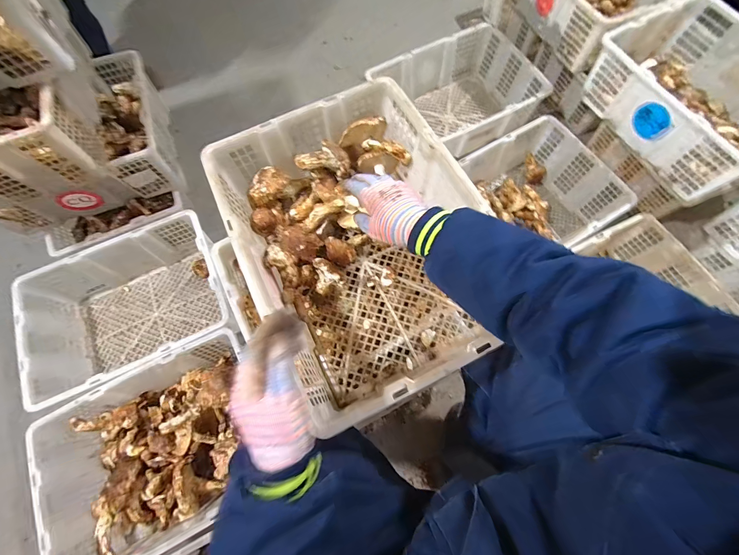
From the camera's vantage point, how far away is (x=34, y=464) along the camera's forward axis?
0.678 meters

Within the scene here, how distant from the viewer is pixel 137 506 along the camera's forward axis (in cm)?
72.1

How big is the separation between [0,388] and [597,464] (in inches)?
55.18

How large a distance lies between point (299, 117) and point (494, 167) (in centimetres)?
65.8

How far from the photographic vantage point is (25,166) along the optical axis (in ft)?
1.982

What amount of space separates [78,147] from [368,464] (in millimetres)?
777

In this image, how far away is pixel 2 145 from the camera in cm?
55.5

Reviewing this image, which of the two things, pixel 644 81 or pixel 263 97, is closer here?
pixel 644 81

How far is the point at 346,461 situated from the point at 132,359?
783mm

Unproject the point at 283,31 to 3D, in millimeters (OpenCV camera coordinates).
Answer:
(-314, -893, 1177)

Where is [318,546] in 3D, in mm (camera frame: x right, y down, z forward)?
(-45, 236, 284)

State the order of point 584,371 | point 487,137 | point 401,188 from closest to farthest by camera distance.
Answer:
point 584,371
point 401,188
point 487,137

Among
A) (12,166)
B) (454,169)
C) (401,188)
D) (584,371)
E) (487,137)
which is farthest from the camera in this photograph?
(487,137)

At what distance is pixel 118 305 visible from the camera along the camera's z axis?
93.0 centimetres

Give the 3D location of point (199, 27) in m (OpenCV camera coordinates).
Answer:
(-0.614, -0.906, 1.171)

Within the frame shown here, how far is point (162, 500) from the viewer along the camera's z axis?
28.38 inches

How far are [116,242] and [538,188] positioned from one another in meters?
1.240

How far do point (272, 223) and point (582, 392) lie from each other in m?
0.479

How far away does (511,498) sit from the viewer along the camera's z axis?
25.2 centimetres

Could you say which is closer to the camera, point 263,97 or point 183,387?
point 183,387

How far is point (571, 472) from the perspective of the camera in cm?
23.2

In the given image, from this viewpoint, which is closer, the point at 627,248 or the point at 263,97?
the point at 627,248

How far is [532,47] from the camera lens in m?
1.104
